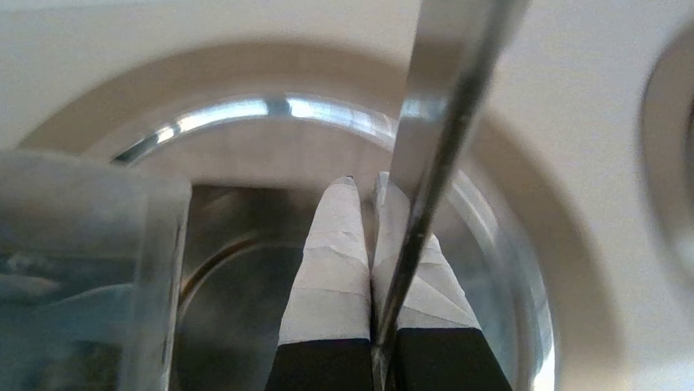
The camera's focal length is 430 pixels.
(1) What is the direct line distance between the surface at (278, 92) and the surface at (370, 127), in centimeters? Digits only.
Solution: 5.2
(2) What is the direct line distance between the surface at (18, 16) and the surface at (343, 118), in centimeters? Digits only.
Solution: 19.5
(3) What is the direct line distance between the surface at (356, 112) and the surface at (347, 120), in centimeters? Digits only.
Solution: 0.7
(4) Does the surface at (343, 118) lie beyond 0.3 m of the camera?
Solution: no
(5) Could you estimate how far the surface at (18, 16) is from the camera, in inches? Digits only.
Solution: 9.4
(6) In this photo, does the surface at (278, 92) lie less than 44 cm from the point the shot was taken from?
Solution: yes
